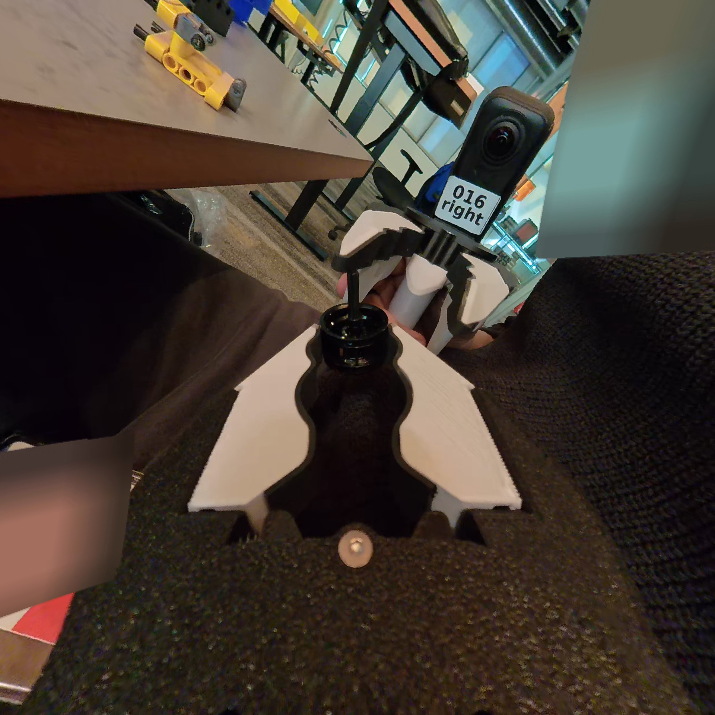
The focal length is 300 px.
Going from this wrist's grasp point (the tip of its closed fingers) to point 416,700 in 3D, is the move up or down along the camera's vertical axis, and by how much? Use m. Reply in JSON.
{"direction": "down", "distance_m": 0.057}

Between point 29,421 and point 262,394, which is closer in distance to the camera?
point 262,394

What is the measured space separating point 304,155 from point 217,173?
11.6 cm

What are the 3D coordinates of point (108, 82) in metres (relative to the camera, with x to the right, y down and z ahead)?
(-0.101, -0.112, 0.122)

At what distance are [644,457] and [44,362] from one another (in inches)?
14.13

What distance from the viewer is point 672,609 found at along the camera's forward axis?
0.355 ft

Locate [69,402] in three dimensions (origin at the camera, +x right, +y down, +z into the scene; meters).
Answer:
(-0.198, 0.031, 0.206)

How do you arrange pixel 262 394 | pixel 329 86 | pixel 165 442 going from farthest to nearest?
1. pixel 329 86
2. pixel 165 442
3. pixel 262 394

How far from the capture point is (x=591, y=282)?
19.4cm

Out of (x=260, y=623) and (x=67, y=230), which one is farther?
(x=67, y=230)

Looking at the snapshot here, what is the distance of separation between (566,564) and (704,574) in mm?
108

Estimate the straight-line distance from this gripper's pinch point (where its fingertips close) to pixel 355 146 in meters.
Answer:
0.461

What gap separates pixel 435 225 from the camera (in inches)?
7.69

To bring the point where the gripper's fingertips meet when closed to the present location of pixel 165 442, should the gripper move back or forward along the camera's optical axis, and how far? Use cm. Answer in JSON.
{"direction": "forward", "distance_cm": 2.7}

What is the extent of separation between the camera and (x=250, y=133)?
0.194 meters

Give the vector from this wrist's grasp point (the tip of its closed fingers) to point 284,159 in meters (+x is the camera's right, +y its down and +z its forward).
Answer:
(-0.058, -0.144, 0.088)

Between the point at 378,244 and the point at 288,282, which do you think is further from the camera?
the point at 288,282

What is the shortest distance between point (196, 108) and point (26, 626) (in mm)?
240

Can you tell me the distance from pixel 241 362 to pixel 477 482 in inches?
7.98

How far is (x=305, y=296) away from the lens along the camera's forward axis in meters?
1.479

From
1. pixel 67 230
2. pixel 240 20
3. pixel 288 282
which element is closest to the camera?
pixel 67 230

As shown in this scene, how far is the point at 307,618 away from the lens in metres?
0.044

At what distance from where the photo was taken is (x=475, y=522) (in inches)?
2.36

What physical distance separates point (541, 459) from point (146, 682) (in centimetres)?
8.1

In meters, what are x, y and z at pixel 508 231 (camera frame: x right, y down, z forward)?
(2.493, -2.093, 4.965)

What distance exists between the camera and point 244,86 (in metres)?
0.202

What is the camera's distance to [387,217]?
0.162m
